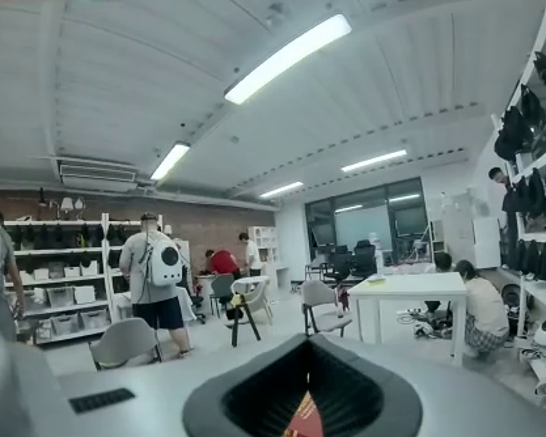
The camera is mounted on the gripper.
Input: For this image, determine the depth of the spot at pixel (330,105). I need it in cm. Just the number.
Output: 234.6
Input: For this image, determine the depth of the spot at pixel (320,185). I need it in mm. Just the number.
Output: 5141
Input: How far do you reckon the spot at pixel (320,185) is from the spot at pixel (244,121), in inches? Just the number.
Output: 118.9
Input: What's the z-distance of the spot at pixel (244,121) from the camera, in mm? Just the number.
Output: 2656
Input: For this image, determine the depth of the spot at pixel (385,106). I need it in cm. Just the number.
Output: 225.0
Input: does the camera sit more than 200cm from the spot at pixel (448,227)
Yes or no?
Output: yes
